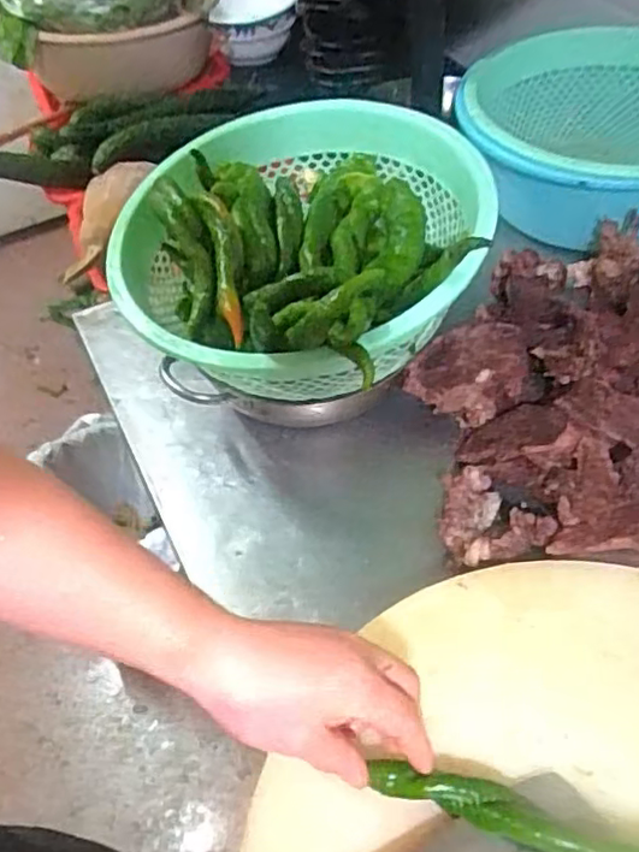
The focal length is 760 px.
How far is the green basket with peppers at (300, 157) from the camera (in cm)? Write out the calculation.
Endpoints: (107, 251), (487, 251)
Real size: about 32.6 cm
Size in the image = 487 - 107 = 380 px
Depth = focal length * real size / size in the image = 760 * 32.6 / 380 = 65.2 cm
